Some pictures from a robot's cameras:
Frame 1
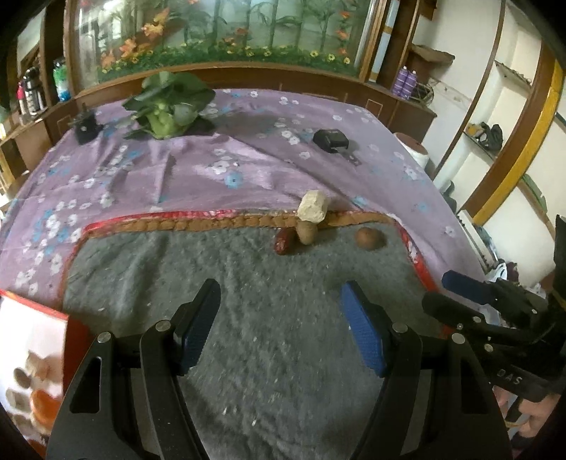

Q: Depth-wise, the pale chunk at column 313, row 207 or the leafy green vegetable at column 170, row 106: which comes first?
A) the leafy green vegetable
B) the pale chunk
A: B
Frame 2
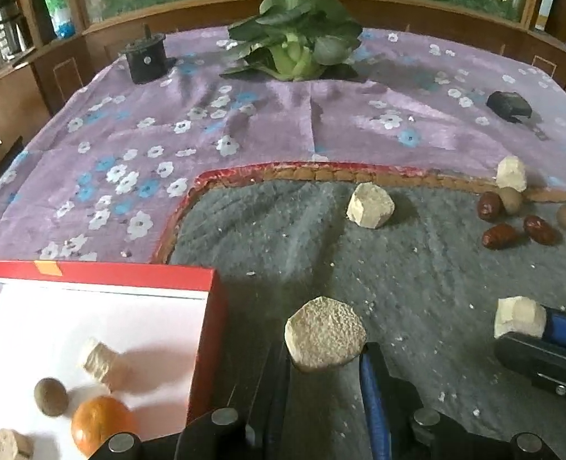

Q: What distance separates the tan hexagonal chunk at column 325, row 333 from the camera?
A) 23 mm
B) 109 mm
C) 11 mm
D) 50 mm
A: B
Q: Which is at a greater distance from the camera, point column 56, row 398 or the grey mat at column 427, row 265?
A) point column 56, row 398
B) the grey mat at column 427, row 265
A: B
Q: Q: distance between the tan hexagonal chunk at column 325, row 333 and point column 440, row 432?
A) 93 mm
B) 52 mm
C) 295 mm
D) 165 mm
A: B
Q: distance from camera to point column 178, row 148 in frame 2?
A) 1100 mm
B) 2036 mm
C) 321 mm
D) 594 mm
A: C
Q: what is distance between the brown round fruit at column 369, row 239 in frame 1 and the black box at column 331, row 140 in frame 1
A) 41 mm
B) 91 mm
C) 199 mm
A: C
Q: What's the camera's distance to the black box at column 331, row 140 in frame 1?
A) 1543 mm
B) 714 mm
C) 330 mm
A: C
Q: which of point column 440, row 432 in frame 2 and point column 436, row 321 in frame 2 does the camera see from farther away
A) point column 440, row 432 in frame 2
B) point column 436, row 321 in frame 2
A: B
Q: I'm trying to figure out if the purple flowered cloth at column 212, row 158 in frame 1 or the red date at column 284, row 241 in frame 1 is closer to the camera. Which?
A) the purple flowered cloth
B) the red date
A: B
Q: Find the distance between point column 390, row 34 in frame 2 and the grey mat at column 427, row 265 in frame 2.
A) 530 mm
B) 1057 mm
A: A
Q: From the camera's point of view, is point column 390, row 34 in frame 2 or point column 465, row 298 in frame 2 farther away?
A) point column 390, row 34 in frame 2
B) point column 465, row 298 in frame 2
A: A
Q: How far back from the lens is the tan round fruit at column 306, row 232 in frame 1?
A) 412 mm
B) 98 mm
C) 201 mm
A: C
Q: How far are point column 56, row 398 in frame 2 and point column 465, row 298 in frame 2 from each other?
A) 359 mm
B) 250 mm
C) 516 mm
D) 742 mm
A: B
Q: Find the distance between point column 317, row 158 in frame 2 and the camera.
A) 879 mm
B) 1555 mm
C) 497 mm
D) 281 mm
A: D
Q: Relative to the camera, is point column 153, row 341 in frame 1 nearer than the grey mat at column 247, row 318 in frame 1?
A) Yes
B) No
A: A
